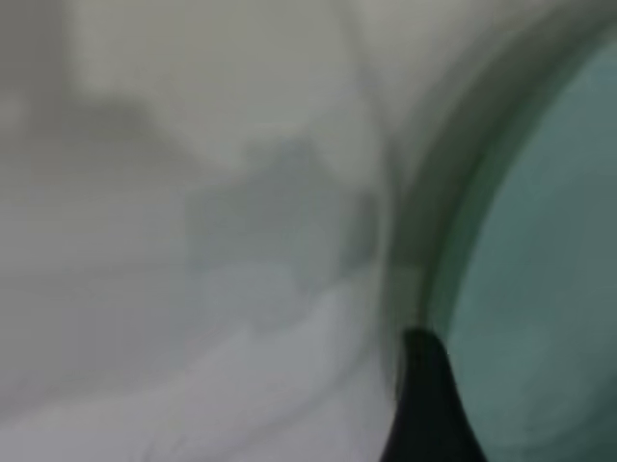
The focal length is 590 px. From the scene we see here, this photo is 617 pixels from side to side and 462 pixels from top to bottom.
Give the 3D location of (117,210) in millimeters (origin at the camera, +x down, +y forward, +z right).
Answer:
(-6, 134, -45)

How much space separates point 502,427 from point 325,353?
8.3cm

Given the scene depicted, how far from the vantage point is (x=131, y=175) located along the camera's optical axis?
0.133 meters

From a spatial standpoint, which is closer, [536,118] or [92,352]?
[92,352]

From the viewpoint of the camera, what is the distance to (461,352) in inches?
7.61

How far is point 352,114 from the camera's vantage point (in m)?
0.155

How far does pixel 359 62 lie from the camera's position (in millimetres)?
151

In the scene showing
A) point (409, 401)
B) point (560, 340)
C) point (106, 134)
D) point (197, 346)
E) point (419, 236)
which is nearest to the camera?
point (409, 401)

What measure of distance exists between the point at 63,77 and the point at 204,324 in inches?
2.71

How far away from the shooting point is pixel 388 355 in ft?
0.635

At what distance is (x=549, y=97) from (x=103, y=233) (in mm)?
130

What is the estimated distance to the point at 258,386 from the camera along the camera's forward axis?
0.170 metres

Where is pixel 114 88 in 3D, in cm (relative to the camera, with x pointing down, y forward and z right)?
(-3.2, 12.6, -4.2)

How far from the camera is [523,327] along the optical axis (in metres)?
0.206

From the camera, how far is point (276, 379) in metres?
0.173

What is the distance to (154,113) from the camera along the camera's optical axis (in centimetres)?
13.1

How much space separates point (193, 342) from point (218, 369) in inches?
0.48

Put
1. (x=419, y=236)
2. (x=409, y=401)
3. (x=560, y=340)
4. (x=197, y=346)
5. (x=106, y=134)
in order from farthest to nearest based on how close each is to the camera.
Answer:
1. (x=560, y=340)
2. (x=419, y=236)
3. (x=197, y=346)
4. (x=106, y=134)
5. (x=409, y=401)

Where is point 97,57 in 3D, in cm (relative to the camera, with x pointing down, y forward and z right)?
(-3.7, 12.2, -4.4)

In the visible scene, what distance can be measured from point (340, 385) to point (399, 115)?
0.279ft

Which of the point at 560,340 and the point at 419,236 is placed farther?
the point at 560,340

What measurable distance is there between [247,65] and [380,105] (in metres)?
0.040
